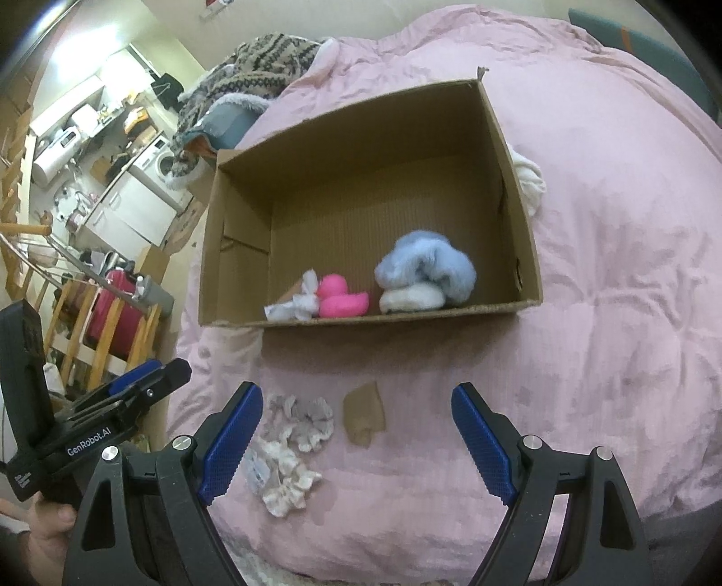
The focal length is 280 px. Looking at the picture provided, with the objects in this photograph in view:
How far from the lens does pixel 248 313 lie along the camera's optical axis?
30.0cm

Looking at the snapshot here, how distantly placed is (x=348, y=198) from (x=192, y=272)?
1.089ft

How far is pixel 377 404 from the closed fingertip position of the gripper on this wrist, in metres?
0.098

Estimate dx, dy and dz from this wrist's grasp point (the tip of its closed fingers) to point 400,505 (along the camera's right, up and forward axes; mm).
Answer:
(29, -104, 36)

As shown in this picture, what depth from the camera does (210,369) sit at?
32.4 cm

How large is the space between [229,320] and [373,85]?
2.523ft

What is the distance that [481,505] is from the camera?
13.8 centimetres

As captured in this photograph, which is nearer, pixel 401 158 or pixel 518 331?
pixel 518 331

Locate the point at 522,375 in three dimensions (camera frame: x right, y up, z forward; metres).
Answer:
(0.121, -0.046, 0.176)

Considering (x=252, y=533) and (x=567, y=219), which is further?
(x=567, y=219)

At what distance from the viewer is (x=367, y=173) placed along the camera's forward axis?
292 mm

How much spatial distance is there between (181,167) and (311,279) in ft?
2.909

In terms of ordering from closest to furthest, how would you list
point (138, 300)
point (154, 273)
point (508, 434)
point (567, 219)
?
point (508, 434) < point (567, 219) < point (138, 300) < point (154, 273)

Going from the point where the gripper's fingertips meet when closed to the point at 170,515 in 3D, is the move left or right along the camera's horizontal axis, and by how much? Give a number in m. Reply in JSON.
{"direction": "left", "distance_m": 0.045}

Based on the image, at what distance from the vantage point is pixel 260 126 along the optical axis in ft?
1.744

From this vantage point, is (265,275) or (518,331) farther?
(265,275)

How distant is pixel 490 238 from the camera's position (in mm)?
231

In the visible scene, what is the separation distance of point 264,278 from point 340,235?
0.359ft

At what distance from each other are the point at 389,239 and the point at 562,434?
0.769ft

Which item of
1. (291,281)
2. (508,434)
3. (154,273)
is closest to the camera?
(508,434)

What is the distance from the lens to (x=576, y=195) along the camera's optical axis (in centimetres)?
22.3

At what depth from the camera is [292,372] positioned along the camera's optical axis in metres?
0.271

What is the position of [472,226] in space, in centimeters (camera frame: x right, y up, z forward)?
(10.8, 8.2, 24.0)

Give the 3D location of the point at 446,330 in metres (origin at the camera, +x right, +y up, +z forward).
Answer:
(0.074, -0.015, 0.225)

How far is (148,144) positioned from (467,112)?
320.0 centimetres

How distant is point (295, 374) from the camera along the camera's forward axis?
268 mm

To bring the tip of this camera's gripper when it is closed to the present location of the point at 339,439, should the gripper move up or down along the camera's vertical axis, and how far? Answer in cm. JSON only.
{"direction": "down", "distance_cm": 7.1}
